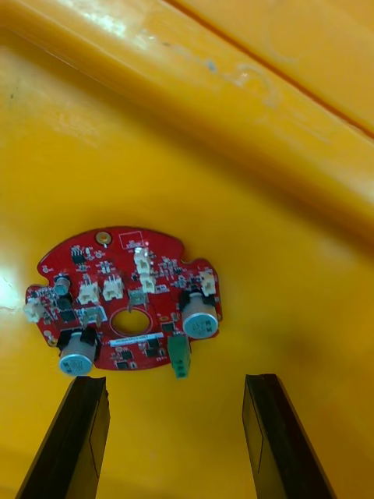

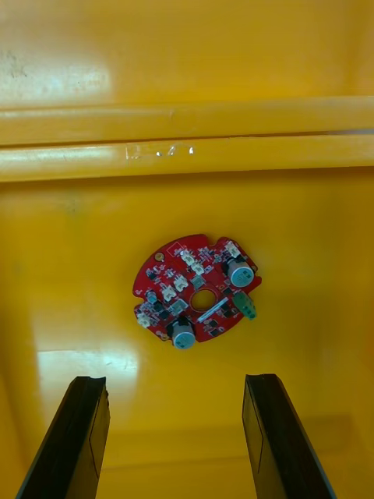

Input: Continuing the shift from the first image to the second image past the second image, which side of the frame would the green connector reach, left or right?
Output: right
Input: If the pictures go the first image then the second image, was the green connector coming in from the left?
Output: yes
